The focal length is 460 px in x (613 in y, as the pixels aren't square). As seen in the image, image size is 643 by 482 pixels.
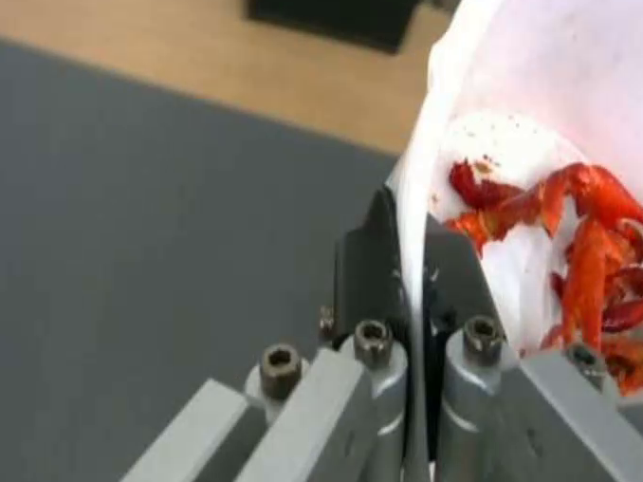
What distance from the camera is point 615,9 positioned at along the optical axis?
0.170m

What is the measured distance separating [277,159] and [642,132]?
0.303 meters

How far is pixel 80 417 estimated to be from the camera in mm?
299

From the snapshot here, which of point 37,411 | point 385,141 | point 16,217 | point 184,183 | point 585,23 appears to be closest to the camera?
point 585,23

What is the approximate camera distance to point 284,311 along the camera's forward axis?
0.371 meters

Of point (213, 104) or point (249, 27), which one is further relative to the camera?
point (249, 27)

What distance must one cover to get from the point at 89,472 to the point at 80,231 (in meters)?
0.131

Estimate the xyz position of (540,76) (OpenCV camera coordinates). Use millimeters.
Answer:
(97, -55, 198)

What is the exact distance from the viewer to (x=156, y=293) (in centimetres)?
34.6

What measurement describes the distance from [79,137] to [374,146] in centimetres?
27.1

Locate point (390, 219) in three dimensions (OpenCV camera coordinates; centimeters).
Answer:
(1.9, -0.5, 12.9)

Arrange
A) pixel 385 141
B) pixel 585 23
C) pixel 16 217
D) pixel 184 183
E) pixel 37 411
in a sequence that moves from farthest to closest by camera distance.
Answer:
pixel 385 141
pixel 184 183
pixel 16 217
pixel 37 411
pixel 585 23

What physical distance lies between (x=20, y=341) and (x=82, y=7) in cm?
26.1

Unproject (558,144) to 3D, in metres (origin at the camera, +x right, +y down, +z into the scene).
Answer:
(0.115, -0.035, 0.216)

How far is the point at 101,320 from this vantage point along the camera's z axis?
0.327m

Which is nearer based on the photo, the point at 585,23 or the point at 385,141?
the point at 585,23

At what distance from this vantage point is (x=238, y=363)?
13.46 inches

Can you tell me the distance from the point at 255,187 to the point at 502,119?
249 mm

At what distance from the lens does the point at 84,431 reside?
29.6cm

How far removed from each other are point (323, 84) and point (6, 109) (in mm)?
287

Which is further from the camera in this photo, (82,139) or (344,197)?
(344,197)

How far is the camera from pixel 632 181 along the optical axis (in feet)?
0.696

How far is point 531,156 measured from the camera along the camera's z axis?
21.5 centimetres
